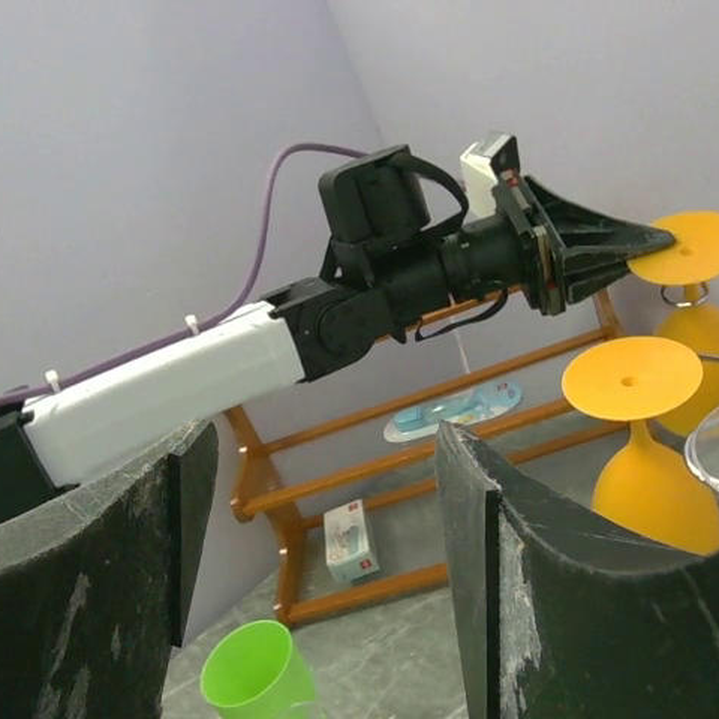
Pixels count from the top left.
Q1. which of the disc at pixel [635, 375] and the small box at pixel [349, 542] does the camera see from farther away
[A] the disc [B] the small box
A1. B

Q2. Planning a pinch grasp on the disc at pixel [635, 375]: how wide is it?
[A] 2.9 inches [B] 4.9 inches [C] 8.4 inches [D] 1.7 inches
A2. A

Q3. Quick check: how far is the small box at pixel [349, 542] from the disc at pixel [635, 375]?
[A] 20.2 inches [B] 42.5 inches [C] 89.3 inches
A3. A

